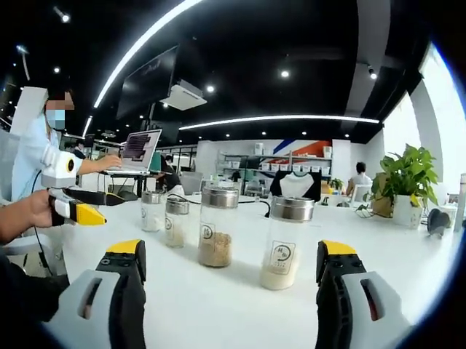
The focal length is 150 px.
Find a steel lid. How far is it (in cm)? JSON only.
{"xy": [215, 196], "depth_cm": 20.1}
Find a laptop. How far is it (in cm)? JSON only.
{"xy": [138, 152], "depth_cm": 76.2}
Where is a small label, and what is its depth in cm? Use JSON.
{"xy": [282, 254], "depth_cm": 14.8}
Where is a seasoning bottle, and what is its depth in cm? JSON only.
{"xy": [290, 212], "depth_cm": 15.2}
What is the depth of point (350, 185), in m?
2.017
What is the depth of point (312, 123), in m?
4.370
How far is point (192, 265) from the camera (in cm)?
19.5
